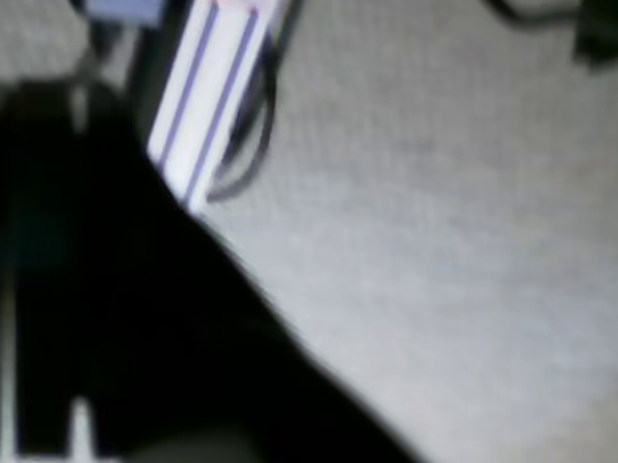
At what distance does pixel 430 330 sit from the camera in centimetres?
96.5

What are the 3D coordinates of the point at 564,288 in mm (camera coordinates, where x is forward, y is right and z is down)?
(983, 242, 58)

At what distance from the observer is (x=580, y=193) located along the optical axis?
913mm

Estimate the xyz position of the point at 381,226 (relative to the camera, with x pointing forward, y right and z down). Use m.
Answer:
(0.864, 0.060, -0.004)

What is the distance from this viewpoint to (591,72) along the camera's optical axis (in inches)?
32.83

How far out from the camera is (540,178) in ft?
2.91

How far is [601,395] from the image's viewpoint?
3.614ft

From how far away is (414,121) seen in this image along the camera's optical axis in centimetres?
80.5

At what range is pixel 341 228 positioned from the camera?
0.85m

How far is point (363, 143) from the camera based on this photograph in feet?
2.64

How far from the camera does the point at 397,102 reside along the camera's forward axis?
2.585ft

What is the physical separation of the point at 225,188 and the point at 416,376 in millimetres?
342

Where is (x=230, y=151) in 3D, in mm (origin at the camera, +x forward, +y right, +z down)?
(763, -70, -69)

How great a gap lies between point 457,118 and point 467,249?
150 millimetres
